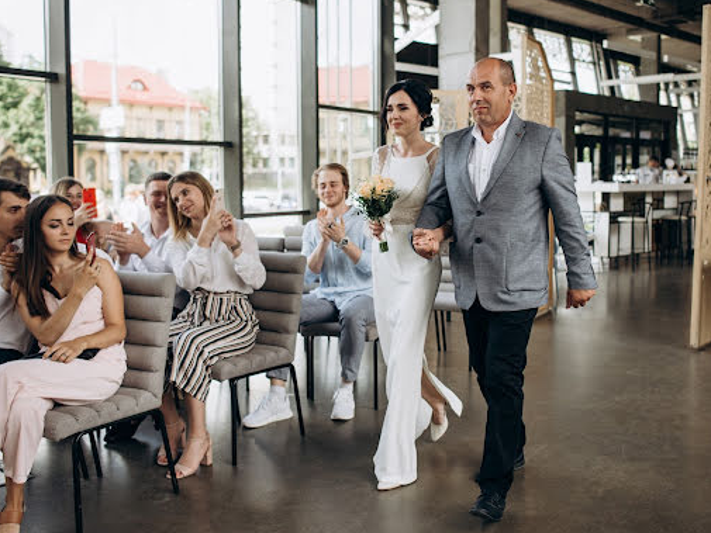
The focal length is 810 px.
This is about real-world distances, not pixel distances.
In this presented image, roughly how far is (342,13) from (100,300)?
786 cm

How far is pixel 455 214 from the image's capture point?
131 inches

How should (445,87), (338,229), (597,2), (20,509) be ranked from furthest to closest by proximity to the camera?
1. (597,2)
2. (445,87)
3. (338,229)
4. (20,509)

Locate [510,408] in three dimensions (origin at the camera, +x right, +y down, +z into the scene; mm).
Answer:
(616, 566, 3240)

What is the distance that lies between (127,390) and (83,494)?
559 millimetres

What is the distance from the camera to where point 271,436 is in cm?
426

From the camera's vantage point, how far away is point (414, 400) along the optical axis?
3.53 m

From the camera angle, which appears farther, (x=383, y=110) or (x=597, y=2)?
(x=597, y=2)

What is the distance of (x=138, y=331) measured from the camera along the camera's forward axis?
3351 millimetres

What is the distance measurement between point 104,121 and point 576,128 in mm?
13050

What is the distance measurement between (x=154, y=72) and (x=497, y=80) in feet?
18.1

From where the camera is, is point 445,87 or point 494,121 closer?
point 494,121

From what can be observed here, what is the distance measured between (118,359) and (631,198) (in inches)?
531

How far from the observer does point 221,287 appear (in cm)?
405

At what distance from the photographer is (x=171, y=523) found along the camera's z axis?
3137mm

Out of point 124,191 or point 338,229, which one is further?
point 124,191

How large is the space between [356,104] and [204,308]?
6996 mm

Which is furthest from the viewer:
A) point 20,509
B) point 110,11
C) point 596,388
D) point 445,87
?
point 445,87

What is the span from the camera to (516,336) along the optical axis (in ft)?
10.5

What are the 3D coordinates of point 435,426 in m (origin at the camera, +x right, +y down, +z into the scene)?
(0.41, 0.82, 4.15)

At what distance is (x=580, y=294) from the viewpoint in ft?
10.5

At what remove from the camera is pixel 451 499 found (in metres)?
3.38

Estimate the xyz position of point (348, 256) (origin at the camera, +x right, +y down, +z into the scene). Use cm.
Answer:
(-4, -6, 485)
